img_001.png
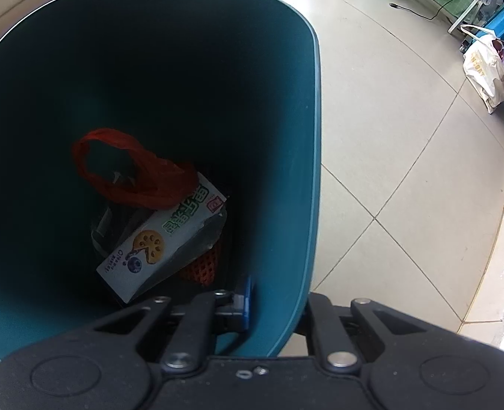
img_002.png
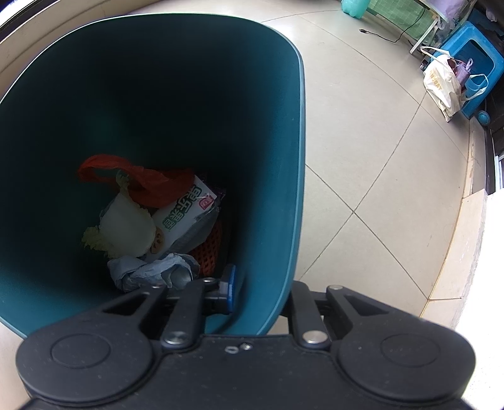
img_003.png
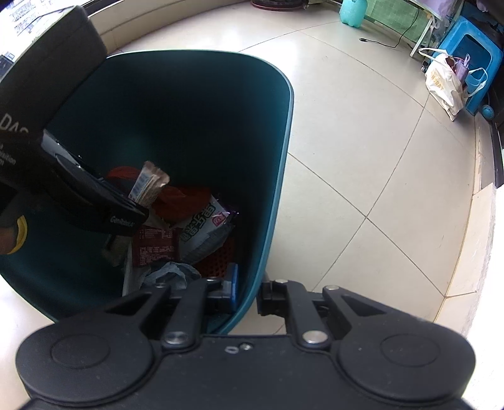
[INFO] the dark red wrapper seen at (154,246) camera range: 280 millimeters
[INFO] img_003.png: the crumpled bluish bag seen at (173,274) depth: 261 millimeters
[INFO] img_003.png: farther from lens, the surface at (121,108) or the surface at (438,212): the surface at (438,212)
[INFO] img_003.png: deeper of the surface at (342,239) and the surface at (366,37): the surface at (366,37)
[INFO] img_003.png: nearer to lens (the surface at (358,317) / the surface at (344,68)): the surface at (358,317)
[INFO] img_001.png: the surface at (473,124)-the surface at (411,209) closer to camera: the surface at (411,209)
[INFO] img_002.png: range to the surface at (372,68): 632 millimeters
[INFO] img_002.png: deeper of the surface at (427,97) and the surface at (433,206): the surface at (427,97)
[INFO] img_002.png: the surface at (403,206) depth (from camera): 479 millimeters
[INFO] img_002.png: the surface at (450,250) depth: 464 millimeters
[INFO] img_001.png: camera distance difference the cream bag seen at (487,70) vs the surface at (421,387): 570 millimeters
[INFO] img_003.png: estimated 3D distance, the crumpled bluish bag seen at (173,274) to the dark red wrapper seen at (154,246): 49 millimeters
